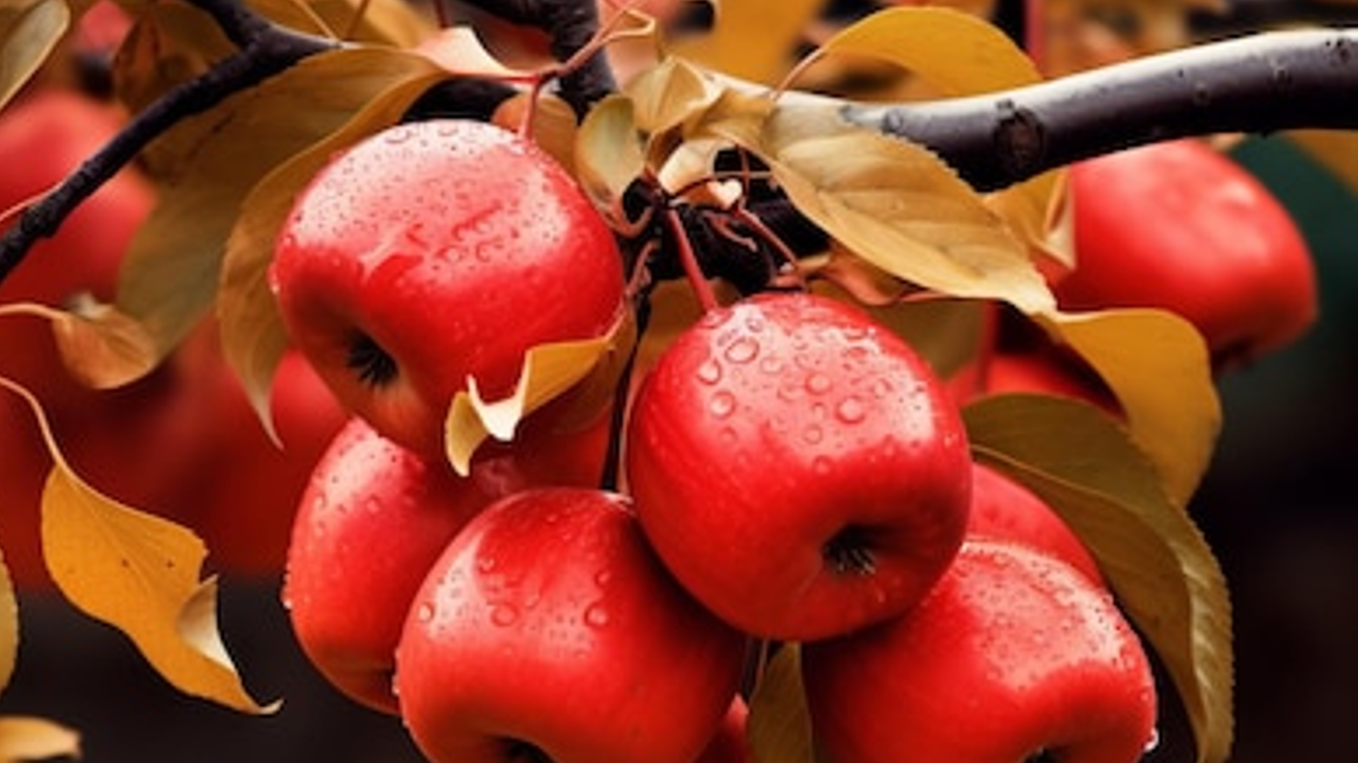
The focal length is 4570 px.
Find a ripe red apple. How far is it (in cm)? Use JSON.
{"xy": [988, 701], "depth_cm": 91.5}
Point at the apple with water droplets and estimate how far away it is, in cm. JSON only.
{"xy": [561, 659], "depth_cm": 90.8}
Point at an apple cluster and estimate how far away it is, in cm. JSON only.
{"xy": [666, 547], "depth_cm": 91.2}
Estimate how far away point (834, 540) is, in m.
0.907
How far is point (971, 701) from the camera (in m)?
0.916
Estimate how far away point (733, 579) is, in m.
0.901
